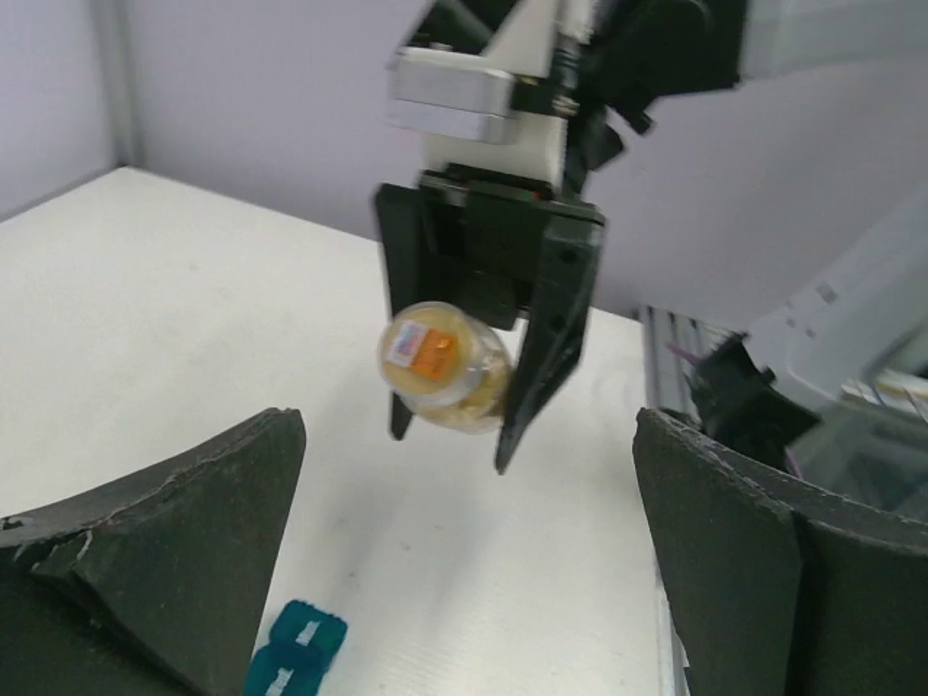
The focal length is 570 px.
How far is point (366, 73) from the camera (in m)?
0.65
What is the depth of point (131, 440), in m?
0.42
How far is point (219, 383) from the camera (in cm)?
48.3
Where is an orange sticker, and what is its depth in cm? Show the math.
Pixel: (437, 355)
Edge pixels: (426, 377), (447, 333)
Apparent span = √((447 - 426)² + (377 - 333)²) = 49 px
Actual span ≈ 1.8 cm
Distance = focal length × actual span / apparent span = 570 × 1.8 / 49 = 20.9 cm
